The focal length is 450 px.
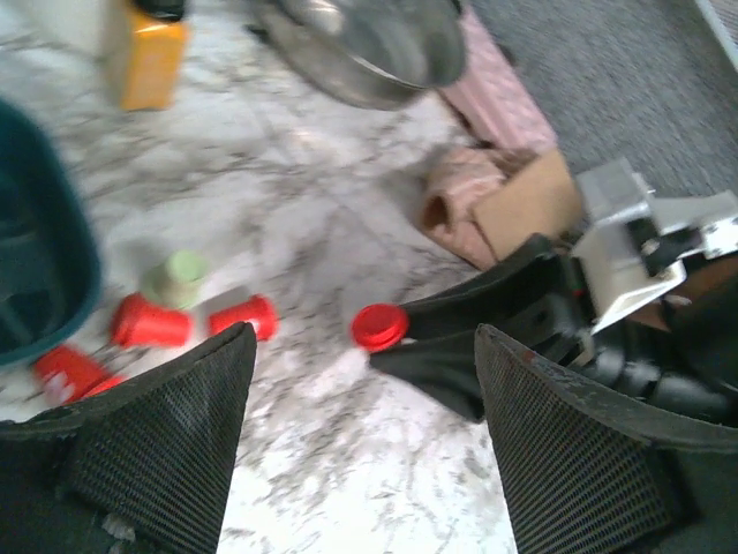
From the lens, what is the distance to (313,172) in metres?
0.452

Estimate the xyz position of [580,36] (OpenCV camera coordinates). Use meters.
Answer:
(0.306, -0.350, 0.646)

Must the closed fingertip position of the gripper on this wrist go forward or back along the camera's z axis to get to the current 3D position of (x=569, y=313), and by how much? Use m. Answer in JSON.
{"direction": "forward", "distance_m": 0.077}

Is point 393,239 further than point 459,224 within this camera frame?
No

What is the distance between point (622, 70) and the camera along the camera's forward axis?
2.052 ft

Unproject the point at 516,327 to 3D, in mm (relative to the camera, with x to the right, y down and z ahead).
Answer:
(80, 26, 245)

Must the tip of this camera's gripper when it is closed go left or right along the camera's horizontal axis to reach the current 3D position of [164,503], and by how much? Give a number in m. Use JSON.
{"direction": "left", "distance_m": 0.032}

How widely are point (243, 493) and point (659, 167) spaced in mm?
668

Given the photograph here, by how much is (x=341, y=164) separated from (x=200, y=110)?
5.78 inches

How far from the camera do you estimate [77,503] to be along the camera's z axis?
2.37 inches

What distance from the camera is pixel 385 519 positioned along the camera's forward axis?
34.8cm

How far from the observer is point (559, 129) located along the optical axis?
0.705 metres

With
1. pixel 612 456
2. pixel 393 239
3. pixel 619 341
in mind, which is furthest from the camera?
pixel 393 239

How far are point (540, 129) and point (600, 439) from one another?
645 mm

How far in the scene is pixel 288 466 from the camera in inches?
12.77

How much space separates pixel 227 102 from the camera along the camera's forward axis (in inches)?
16.85

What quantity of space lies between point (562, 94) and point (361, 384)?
567 millimetres

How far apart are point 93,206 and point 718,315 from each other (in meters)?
0.392

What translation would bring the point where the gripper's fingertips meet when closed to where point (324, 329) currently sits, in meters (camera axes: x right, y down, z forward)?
(-0.031, 0.025, 0.237)

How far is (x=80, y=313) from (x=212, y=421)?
168mm

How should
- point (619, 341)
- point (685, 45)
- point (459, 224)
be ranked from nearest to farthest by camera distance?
point (619, 341), point (459, 224), point (685, 45)

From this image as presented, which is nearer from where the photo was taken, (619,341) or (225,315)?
(619,341)

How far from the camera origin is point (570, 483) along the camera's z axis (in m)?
0.081

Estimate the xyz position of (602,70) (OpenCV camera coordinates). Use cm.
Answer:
(33.5, -29.8, 64.1)

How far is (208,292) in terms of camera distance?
13.54 inches

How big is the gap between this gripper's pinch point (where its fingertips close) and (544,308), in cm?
12.7

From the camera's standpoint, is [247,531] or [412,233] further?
[412,233]
